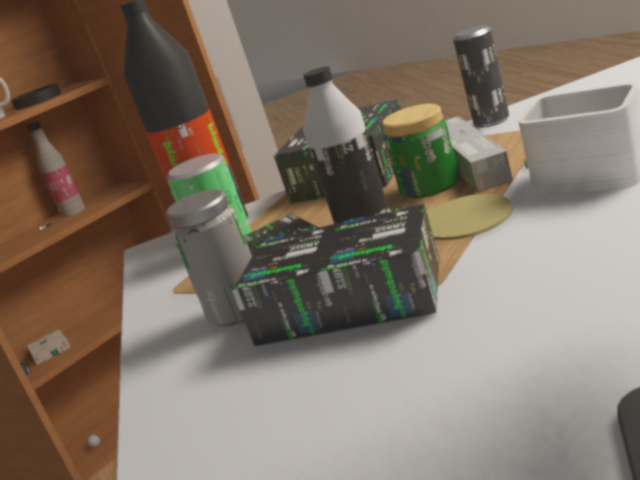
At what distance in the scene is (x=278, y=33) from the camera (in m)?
5.798

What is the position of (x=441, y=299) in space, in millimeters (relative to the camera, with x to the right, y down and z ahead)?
(108, 53, 687)

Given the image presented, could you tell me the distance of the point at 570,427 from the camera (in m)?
0.487

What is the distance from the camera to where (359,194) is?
33.23 inches

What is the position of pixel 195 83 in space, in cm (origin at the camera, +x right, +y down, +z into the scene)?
(-15.8, -19.9, 98.1)

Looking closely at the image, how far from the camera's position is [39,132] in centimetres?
179.9

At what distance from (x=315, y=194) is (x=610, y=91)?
0.390 meters

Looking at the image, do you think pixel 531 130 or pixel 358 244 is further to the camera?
pixel 531 130

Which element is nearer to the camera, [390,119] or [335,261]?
[335,261]

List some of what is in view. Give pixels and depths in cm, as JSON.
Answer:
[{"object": "box", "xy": [478, 156], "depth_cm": 87.5}]

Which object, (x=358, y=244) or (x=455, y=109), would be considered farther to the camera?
(x=455, y=109)

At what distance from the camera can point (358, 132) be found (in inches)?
32.63

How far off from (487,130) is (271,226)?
0.369m

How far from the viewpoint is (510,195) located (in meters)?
0.850

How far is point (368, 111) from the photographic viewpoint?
107.9cm

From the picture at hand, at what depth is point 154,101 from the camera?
95.8 cm

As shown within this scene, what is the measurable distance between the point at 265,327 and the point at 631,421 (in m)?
0.335

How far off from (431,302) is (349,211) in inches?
8.66
